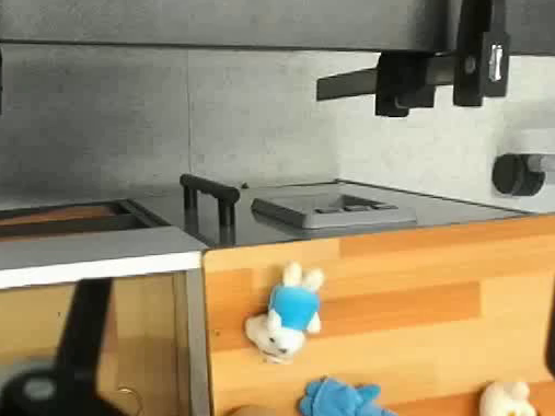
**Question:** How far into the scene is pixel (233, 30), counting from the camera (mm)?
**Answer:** 589 millimeters

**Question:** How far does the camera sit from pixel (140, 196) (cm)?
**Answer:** 117.8 centimeters

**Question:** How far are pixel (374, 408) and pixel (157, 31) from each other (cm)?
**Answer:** 32.8 centimeters

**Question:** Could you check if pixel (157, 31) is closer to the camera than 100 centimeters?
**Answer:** Yes

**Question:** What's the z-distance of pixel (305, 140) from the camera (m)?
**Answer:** 1.245 meters

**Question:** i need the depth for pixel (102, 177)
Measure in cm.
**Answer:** 115.8 centimeters

